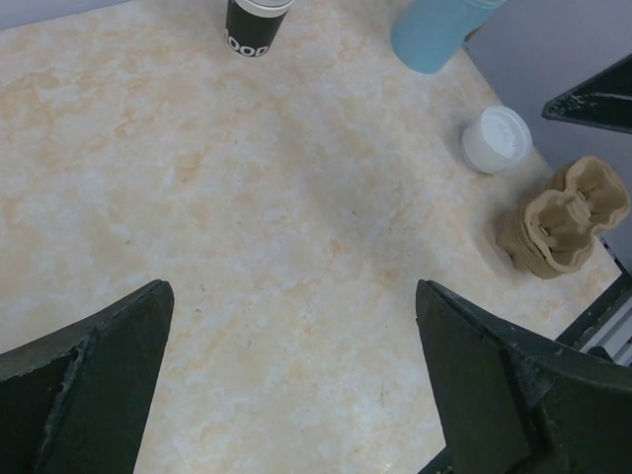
Prompt: In this image, which is closer: the spot at pixel (514, 80) or the spot at pixel (316, 403)?
Response: spot at pixel (316, 403)

Prompt: how far apart the spot at pixel (275, 151) and the spot at pixel (78, 357)
[mm] Leave out the unit.
Response: 503

Prompt: How far is the spot at pixel (516, 273) from where the picture was taken? [mm] Leave out the unit.
Response: 646

